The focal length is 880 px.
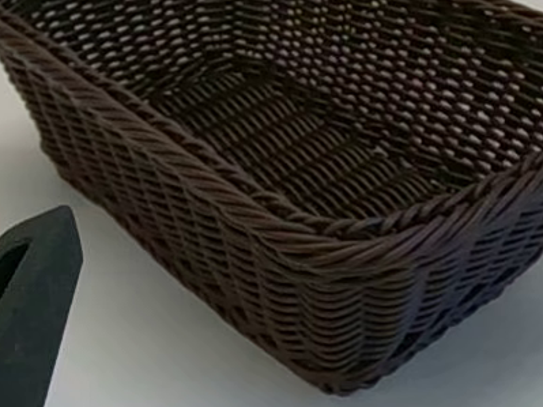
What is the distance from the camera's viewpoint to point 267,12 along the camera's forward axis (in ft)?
1.740

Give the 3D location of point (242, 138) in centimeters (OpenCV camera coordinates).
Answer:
(-1.4, -3.5, 48.5)

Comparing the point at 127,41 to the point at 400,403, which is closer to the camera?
the point at 400,403

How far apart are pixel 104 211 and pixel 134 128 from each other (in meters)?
0.126

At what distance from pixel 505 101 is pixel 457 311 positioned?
113 mm

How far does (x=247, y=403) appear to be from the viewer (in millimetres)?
341

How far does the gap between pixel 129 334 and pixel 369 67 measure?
0.197 metres

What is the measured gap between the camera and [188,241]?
0.360 metres

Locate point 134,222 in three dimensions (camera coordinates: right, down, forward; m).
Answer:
(-0.062, 0.009, 0.409)

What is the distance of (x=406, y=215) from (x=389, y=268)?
18 mm

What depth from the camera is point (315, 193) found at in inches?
17.32

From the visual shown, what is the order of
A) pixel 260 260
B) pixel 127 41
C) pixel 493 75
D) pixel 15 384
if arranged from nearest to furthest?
pixel 15 384 < pixel 260 260 < pixel 493 75 < pixel 127 41

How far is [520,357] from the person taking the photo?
0.352m

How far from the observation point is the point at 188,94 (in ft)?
1.724

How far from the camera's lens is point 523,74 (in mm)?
400

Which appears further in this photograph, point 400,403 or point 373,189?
point 373,189

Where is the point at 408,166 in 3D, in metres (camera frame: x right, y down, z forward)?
(0.072, -0.019, 0.455)

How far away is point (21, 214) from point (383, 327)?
0.730 ft

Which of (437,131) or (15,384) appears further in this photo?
(437,131)

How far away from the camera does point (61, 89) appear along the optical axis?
0.363m

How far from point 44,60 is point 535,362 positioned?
0.237 meters

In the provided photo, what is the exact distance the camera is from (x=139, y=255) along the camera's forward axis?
42.0 centimetres

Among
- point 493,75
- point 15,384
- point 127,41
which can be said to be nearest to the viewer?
point 15,384
